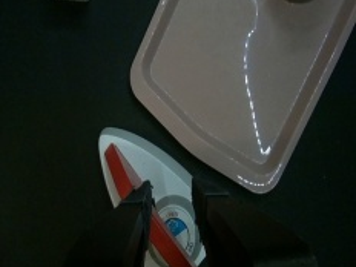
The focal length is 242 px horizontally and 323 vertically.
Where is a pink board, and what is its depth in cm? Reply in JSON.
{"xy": [236, 71], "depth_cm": 21.5}
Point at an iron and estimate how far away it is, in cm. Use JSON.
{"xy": [158, 179], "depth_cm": 18.8}
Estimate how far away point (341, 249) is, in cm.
21.2
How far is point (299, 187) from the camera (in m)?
0.214
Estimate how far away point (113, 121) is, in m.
0.219
